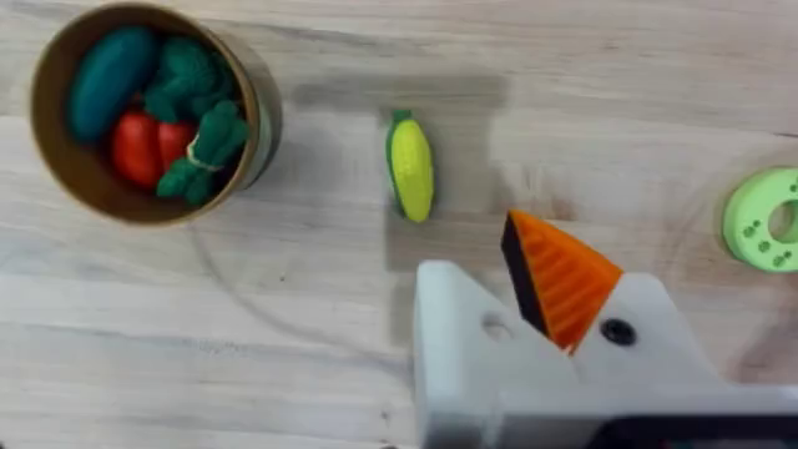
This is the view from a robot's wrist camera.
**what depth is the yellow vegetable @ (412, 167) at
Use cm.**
35.9 cm from the camera.

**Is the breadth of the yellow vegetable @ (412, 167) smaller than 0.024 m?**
no

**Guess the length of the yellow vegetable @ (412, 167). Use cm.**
Maybe 9.0 cm.

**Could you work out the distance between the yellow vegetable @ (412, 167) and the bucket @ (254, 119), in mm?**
I get 123 mm.

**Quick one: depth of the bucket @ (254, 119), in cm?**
Somewhere near 30.2 cm.

